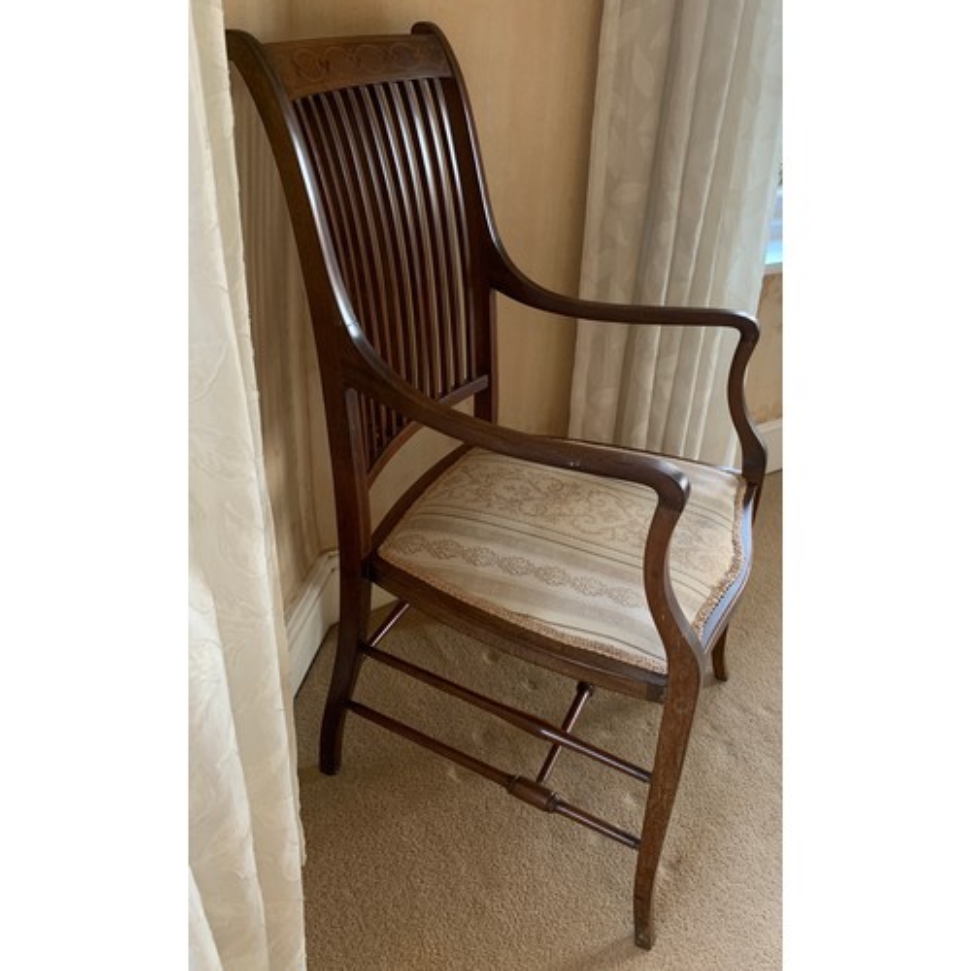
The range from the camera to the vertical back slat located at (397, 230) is 1.8 m.
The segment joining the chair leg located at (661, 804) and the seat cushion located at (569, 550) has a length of 0.3 m.
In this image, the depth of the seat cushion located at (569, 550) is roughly 1.8 m.
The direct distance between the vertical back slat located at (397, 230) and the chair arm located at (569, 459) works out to 0.4 m.
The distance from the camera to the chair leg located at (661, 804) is 1.7 m.
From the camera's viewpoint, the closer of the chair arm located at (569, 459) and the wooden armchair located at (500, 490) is the chair arm.
